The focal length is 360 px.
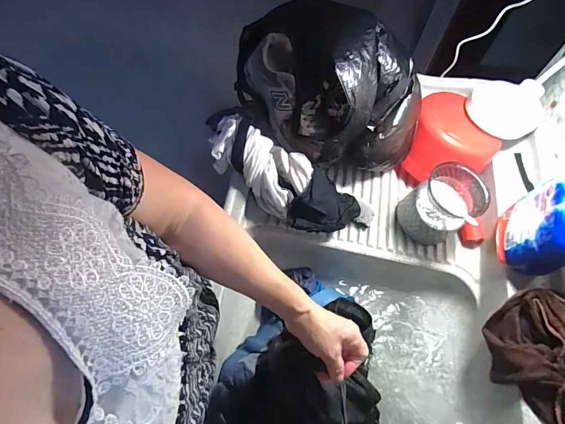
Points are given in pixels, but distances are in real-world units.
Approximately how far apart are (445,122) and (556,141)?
20.0 cm

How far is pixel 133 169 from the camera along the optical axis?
0.941 ft

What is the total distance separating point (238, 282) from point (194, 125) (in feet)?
7.014

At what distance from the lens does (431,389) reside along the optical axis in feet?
2.149

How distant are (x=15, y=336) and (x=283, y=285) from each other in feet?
0.995

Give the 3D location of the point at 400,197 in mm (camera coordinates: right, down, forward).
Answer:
(231, -28, 702)

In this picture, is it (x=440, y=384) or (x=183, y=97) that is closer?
(x=440, y=384)

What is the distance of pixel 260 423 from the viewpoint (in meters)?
0.546

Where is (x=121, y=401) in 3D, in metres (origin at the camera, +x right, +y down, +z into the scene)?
(-0.097, 0.114, 0.216)

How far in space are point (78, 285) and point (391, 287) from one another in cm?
62.7

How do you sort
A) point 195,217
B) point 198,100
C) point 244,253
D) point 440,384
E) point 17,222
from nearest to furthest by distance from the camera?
point 17,222 < point 195,217 < point 244,253 < point 440,384 < point 198,100

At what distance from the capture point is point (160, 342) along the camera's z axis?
0.235 meters

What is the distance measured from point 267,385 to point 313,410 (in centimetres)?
8.3

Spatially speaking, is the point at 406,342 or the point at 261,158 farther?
the point at 406,342

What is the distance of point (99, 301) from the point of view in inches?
8.05

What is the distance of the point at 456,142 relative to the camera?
62.6cm

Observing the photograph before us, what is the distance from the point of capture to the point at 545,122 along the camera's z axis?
65.6 cm

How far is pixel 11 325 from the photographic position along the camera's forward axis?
16.9 cm

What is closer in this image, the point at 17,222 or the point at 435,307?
the point at 17,222

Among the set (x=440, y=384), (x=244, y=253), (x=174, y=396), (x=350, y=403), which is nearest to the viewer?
(x=174, y=396)

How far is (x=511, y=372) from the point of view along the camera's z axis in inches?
20.18

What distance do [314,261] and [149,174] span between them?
418mm

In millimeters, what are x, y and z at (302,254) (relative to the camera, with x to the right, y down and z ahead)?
(39, 81, 679)
